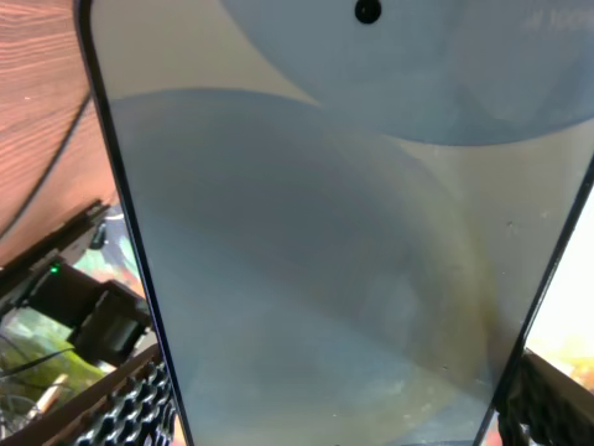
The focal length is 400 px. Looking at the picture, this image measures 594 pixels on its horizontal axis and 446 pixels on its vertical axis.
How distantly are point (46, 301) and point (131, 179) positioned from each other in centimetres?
47.9

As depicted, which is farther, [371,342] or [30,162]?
[30,162]

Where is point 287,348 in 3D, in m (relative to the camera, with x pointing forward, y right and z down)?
(0.079, -0.002, 0.025)

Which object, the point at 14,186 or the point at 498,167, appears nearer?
the point at 498,167

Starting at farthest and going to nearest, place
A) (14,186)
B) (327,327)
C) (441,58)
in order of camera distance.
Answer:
(14,186)
(327,327)
(441,58)

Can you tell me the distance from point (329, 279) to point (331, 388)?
1.05 inches

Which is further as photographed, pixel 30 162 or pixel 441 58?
pixel 30 162

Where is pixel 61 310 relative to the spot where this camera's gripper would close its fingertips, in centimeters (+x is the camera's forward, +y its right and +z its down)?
(37.0, -26.8, 6.4)

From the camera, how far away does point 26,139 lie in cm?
34.8

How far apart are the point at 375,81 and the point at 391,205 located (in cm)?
2.0

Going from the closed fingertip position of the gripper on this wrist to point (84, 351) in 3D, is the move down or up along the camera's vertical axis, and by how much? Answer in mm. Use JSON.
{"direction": "down", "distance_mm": 105}

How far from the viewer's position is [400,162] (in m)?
0.06

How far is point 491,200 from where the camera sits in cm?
6.2

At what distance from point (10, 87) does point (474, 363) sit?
1.116 ft

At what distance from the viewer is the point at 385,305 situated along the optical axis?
73 millimetres

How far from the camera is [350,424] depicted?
3.48 inches

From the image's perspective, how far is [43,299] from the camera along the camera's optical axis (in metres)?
0.46

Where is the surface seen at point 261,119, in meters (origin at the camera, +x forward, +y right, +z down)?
(0.062, -0.005, -0.016)

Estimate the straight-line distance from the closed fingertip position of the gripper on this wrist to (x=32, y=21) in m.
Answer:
0.30

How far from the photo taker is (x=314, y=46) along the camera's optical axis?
0.183 feet

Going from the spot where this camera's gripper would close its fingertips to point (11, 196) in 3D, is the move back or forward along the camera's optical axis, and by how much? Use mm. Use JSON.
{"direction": "forward", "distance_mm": 285}

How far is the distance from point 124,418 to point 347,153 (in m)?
0.06

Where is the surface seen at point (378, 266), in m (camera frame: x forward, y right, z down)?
(0.070, 0.014, 0.008)

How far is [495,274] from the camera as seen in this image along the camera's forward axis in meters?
0.07

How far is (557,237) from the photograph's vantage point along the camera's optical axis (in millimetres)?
63

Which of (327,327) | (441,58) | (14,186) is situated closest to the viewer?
(441,58)

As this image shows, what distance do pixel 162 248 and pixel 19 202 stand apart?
40.8 cm
